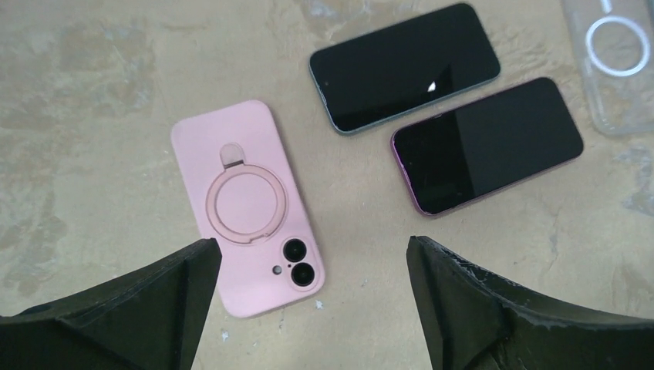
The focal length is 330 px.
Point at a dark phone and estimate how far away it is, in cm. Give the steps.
Position in the image: (477, 148)
Edge pixels: (470, 103), (504, 185)
Size in the image = √((504 − 470)² + (185 − 103)²) = 89 px
Real size ≈ 6.8 cm
Depth = focal length × real size ÷ size in the image = 330 × 6.8 ÷ 89 = 25.2 cm
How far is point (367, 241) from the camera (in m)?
0.249
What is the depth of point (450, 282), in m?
0.101
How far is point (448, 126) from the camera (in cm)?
25.4
